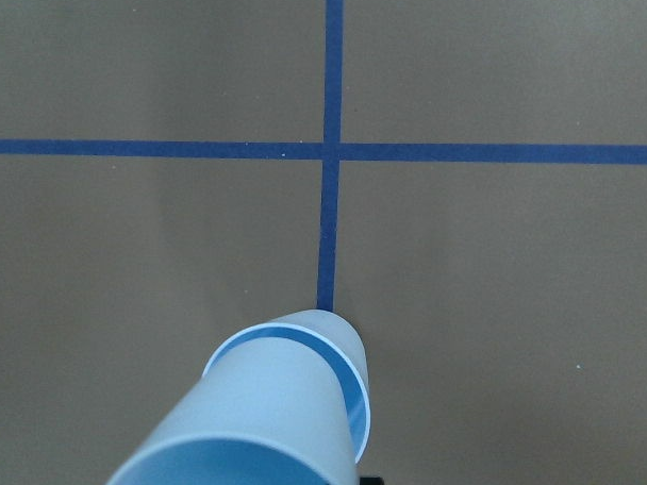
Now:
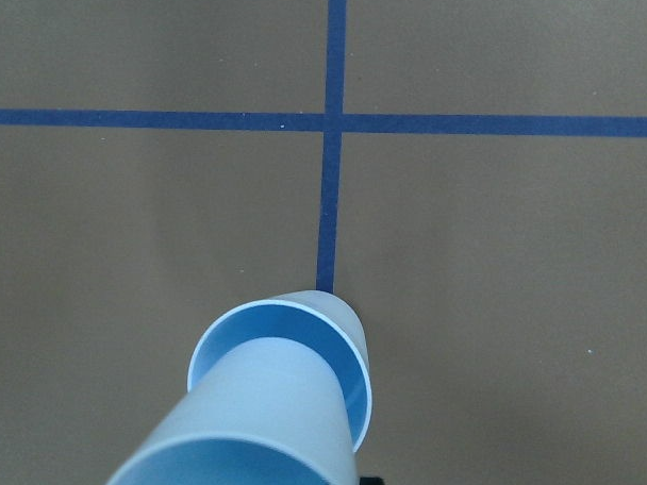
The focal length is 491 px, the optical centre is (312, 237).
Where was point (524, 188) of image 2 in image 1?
[513, 213]
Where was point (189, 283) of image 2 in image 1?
[197, 303]
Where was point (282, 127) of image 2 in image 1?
[283, 155]
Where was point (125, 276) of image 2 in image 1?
[135, 297]
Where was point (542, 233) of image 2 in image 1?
[530, 255]
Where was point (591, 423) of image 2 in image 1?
[579, 434]
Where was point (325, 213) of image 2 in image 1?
[325, 236]
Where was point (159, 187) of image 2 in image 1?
[167, 213]
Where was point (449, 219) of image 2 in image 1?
[443, 242]
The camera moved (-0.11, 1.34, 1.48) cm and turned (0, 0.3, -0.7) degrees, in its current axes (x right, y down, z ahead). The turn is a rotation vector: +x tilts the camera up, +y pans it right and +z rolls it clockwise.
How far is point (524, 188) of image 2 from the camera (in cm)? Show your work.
Same point in image 1: (513, 213)
Lens distortion: small
Without the rotation = (513, 213) rotated by (0, -0.3, 0.7) degrees = (510, 215)
Parallax in y = 215 - 188 = 27 px
Pixels from centre = 215 - 237 = -22 px
Depth = (focal length * move down - pixels from centre * move ahead) / parallax = (491 * 1.34 - (-22) * 1.48) / 27 = (657.94 - (-32.56)) / 27 = 690.5 / 27 = 25.6 cm
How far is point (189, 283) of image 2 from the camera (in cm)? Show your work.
Same point in image 1: (197, 303)
Lens distortion: small
Without the rotation = (197, 303) rotated by (0, -0.3, 0.7) degrees = (193, 302)
Parallax in y = 302 - 283 = 19 px
Pixels from centre = 302 - 237 = 65 px
Depth = (focal length * move down - pixels from centre * move ahead) / parallax = (491 * 1.34 - 65 * 1.48) / 19 = (657.94 - 96.2) / 19 = 561.74 / 19 = 29.6 cm
